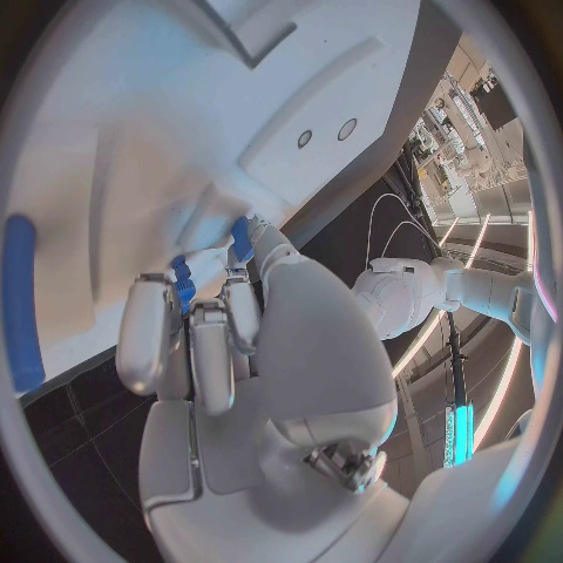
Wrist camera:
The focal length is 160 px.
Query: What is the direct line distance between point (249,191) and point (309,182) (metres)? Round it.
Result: about 0.07 metres
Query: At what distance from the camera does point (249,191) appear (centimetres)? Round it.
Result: about 11 centimetres
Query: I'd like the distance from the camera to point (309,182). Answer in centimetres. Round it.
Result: about 15 centimetres
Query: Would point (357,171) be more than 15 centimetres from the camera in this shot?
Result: yes
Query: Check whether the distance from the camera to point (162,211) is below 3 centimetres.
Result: no
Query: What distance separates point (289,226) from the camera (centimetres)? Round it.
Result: about 27 centimetres
